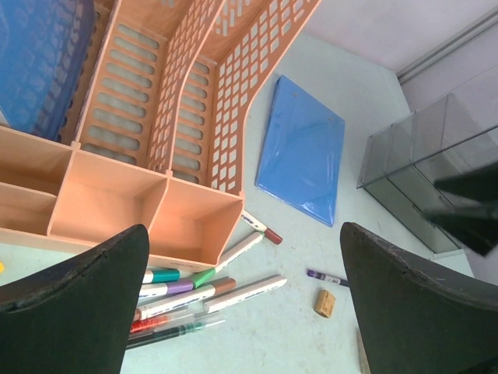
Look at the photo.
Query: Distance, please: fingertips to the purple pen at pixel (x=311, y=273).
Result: 14.1 in
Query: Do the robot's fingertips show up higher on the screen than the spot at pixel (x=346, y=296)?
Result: yes
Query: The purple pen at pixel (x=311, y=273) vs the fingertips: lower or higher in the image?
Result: lower
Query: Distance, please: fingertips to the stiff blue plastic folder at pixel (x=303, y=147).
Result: 17.3 in
